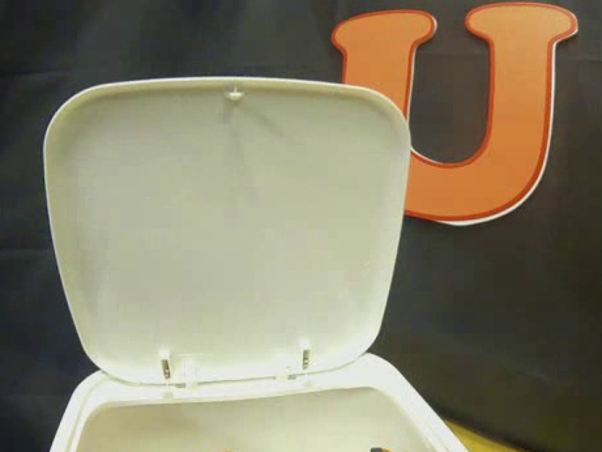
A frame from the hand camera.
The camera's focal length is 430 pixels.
Relative to the camera, the lid located at (x=229, y=221) sits at a depth of 21.8 cm.
Between the bin located at (x=268, y=443) and the lid located at (x=229, y=221), the distance is 17.5 cm.
The estimated distance from the spot at (x=43, y=384) to the spot at (x=29, y=282) is 28.1 cm.
